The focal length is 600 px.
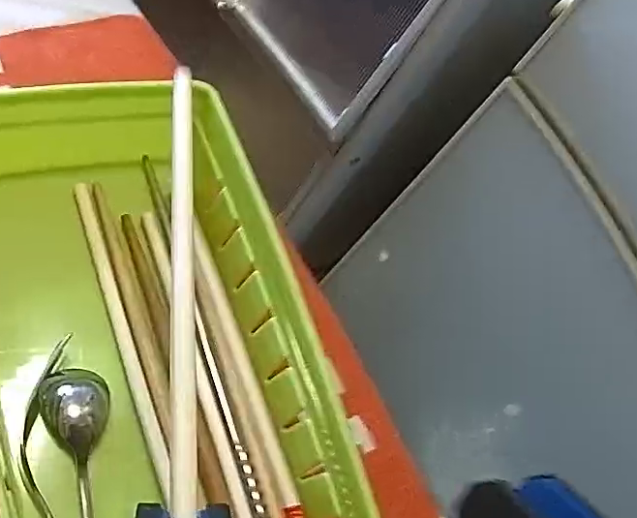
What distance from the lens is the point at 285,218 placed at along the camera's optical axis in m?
0.848

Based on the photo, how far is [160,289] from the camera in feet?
0.793

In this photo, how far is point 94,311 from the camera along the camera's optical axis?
226mm

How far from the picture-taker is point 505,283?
24.02 inches

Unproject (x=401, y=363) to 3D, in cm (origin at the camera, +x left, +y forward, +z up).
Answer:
(-10.9, 76.1, -13.1)

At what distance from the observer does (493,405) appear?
2.143 ft

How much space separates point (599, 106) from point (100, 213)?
0.442 meters

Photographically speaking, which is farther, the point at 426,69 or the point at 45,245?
the point at 426,69

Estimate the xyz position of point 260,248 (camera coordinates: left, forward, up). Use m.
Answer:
(0.022, 0.234, 0.004)

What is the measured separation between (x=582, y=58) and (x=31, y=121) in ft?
1.521

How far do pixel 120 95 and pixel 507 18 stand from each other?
0.465 meters

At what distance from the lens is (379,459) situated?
25.3cm

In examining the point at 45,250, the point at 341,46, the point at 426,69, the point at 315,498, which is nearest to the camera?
the point at 315,498

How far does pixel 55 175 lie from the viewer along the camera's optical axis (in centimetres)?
25.0

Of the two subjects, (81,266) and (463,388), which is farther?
(463,388)

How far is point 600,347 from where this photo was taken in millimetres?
531

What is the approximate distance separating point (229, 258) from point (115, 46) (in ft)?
0.524
